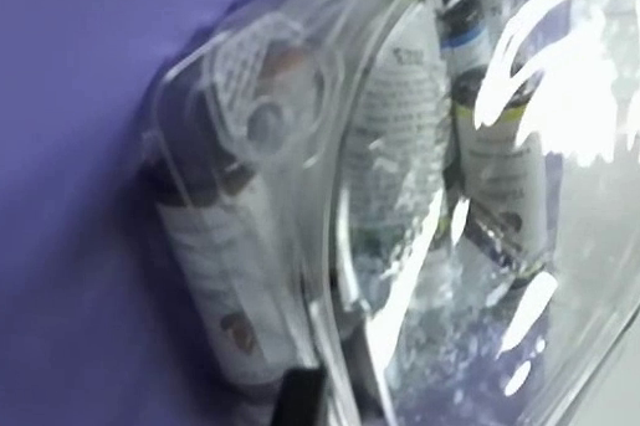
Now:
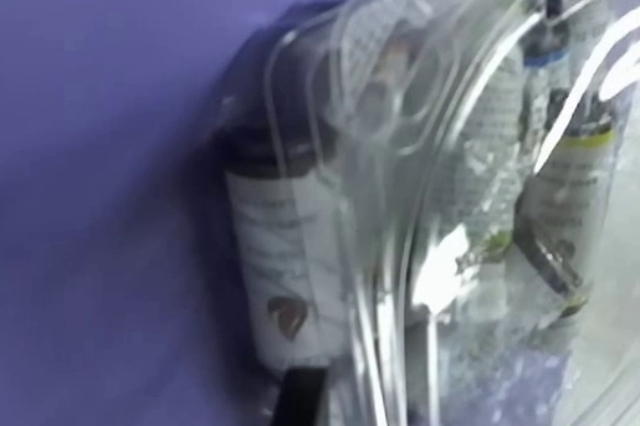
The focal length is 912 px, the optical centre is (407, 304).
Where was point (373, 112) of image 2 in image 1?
[271, 130]
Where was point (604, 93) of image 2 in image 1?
[523, 63]
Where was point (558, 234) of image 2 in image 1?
[500, 207]
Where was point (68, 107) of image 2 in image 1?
out of view
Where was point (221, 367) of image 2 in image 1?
[189, 386]
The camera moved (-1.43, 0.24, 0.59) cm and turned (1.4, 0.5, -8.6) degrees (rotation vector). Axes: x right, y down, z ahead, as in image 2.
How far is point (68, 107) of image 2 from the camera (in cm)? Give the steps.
Same point in image 1: out of view, so can't triangulate
Depth by eye ≈ 16.3 cm
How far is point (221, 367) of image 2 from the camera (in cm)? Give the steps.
Same point in image 1: (189, 386)
Lens distortion: small
With the camera's turn undone = (189, 386) rotated by (-1.4, -0.5, 8.6) degrees = (169, 374)
Disparity in x = 169 - 221 = -52 px
Pixels from centre = 169 - 407 = -238 px
Depth = (focal length × move right - pixels from centre × move ahead) / disparity = (912 × (-1.43) - (-238) × 0.59) / (-52) = (-1304.16 - (-140.42)) / (-52) = -1163.74 / (-52) = 22.4 cm
